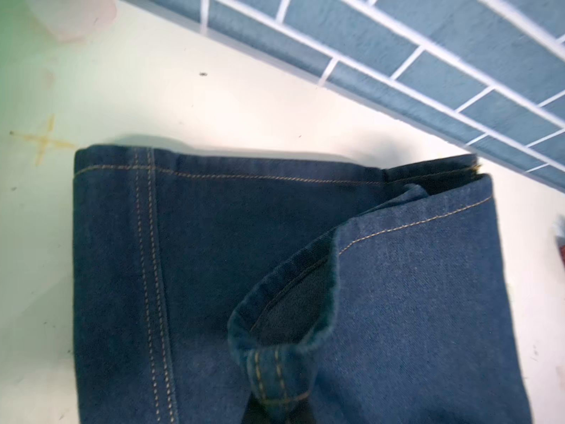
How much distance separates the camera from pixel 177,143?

approx. 16.4 centimetres

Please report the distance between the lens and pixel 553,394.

approx. 22.5 centimetres

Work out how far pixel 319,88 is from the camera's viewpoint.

approx. 22.9 centimetres

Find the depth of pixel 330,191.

approx. 19.3 centimetres

